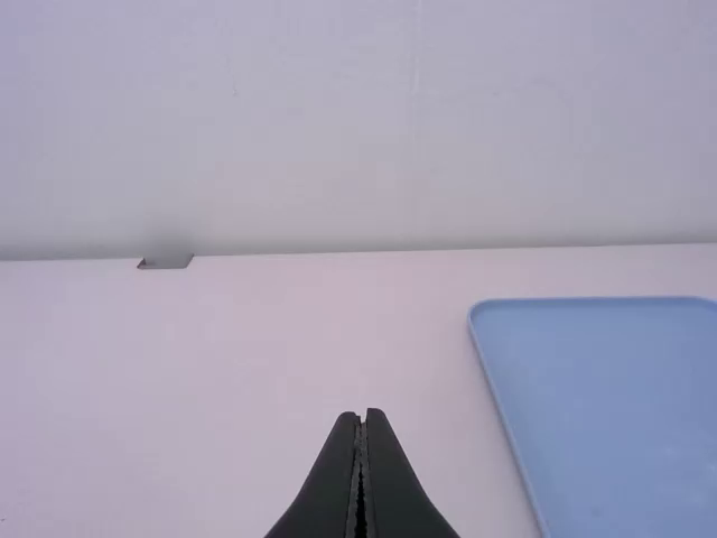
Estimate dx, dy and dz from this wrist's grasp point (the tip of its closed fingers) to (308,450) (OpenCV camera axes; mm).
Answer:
(-38, 92, 222)

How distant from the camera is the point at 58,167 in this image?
21.22 inches

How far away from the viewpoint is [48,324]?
0.450 metres

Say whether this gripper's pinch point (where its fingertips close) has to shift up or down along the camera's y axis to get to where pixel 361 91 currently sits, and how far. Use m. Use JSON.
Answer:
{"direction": "up", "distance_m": 0.243}

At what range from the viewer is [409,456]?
1.018 ft

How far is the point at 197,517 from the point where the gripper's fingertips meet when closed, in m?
0.238

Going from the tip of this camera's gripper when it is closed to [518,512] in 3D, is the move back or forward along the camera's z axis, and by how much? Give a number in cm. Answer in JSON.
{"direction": "forward", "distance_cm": 17.9}

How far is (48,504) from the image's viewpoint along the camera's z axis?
28.3 centimetres

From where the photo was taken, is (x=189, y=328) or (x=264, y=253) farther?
(x=264, y=253)

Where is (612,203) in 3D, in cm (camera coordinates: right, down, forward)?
(33.2, -9.3, 57.4)

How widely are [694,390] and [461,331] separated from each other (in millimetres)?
195

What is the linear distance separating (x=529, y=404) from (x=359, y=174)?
33.4 cm

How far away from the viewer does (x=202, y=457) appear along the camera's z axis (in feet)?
1.023

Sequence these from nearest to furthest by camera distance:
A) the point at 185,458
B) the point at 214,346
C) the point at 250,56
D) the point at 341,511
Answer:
the point at 341,511 < the point at 185,458 < the point at 214,346 < the point at 250,56

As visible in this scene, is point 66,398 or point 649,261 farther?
point 649,261

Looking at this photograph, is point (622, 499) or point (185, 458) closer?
point (622, 499)

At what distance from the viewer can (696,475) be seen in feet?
0.958

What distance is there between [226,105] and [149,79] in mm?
88

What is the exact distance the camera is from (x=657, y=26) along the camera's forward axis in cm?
46.9

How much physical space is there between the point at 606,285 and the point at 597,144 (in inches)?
6.92

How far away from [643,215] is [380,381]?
1.479 feet

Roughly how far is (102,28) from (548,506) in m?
0.598

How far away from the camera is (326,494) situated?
0.061 metres

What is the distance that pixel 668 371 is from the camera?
37.6cm

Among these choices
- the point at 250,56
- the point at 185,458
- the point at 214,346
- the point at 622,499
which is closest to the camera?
the point at 622,499

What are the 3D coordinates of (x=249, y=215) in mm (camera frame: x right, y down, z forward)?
(-145, -76, 575)

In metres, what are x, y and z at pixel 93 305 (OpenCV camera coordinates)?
(-0.293, 0.034, 0.479)
